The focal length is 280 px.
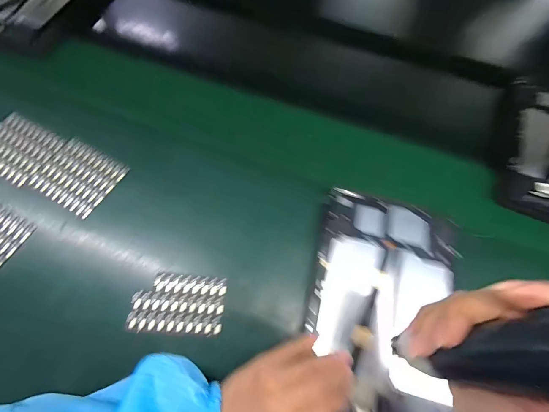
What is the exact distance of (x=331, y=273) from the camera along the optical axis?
30.7 centimetres

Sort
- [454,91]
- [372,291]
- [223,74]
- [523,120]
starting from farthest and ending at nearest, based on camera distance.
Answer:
[223,74] > [454,91] > [523,120] > [372,291]

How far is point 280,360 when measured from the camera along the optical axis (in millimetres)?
251

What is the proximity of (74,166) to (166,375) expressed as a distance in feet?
0.99

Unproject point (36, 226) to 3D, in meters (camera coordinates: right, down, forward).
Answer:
(-0.293, 0.026, 0.344)

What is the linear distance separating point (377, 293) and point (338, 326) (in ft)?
0.18

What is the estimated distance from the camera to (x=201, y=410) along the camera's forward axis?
23.2cm

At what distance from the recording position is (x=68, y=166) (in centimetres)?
37.9

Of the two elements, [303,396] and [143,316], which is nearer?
[303,396]

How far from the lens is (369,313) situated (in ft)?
0.97

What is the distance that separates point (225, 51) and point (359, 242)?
34.06 inches

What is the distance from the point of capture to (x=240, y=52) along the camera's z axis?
0.95 meters

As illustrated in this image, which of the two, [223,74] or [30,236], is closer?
[30,236]

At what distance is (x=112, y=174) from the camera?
0.37 metres

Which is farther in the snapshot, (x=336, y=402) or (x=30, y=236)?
(x=30, y=236)

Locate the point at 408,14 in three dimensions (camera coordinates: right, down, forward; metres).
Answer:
(0.454, -0.649, 0.943)

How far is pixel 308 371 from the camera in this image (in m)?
0.25

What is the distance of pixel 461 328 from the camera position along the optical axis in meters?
0.15

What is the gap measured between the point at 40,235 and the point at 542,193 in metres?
0.64

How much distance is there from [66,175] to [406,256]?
1.455 ft

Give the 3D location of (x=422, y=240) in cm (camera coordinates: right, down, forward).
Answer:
(17.2, 4.0, 32.3)

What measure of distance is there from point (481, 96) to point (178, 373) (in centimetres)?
97.4

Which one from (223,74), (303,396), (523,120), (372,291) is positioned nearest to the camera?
(303,396)
